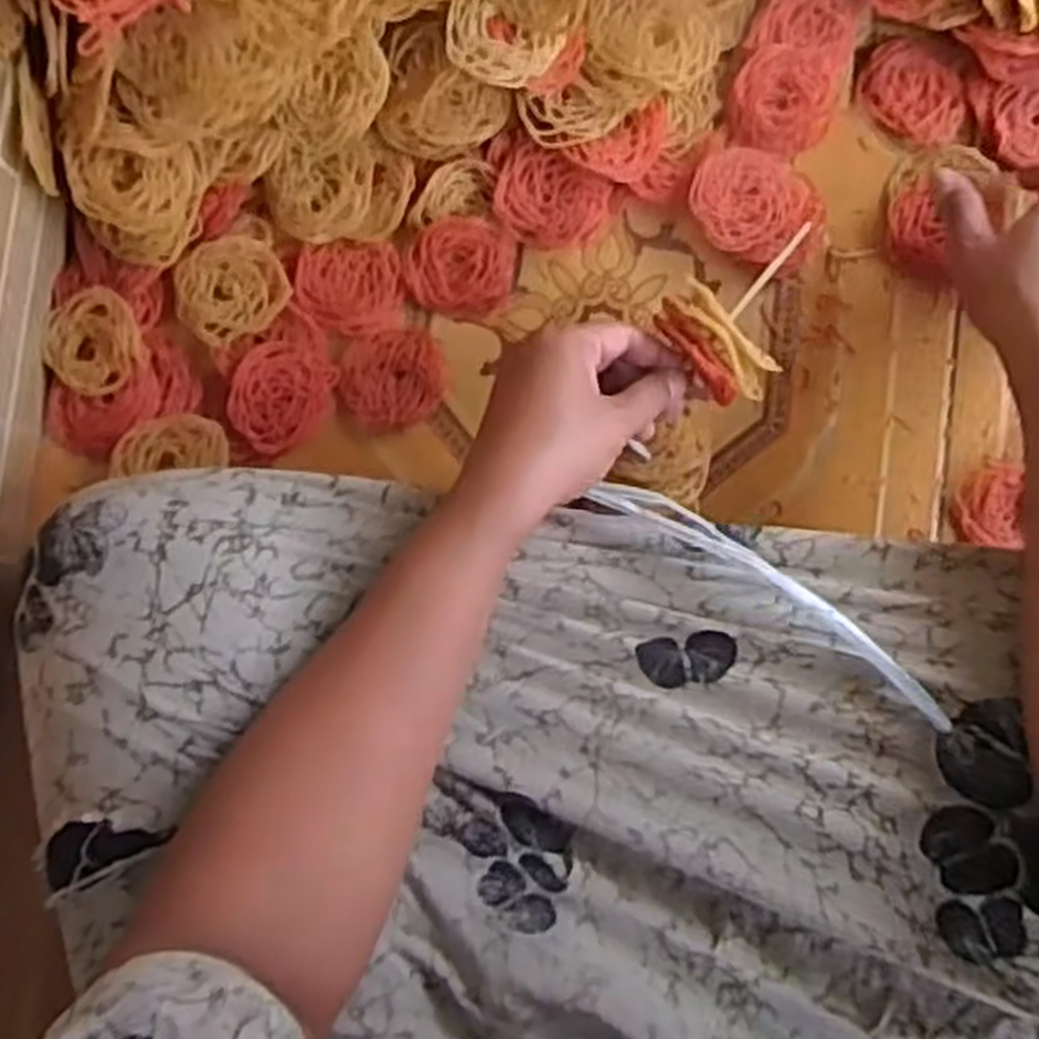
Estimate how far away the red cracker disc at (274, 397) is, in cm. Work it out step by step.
Edges: (275, 337), (275, 458)
Physical size ≈ 6.6 cm
Size in the image = 458 - 337 = 121 px
Focal length ≈ 1070 px
Depth = focal length · physical size / size in the image = 1070 · 6.6 / 121 = 58.4 cm
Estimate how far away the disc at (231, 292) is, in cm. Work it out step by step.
Edges: (176, 314), (283, 265)
Physical size ≈ 6.3 cm
Size in the image = √((283 - 176)² + (314 - 265)²) = 118 px
Depth = focal length · physical size / size in the image = 1070 · 6.3 / 118 = 57.1 cm
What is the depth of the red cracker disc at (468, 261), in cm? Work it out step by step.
Edges: (405, 267), (516, 267)
Physical size ≈ 6.1 cm
Size in the image = 516 - 405 = 111 px
Depth = focal length · physical size / size in the image = 1070 · 6.1 / 111 = 58.8 cm
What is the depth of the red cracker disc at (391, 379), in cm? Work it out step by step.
Edges: (338, 380), (445, 380)
Physical size ≈ 5.9 cm
Size in the image = 445 - 338 = 107 px
Depth = focal length · physical size / size in the image = 1070 · 5.9 / 107 = 59.0 cm
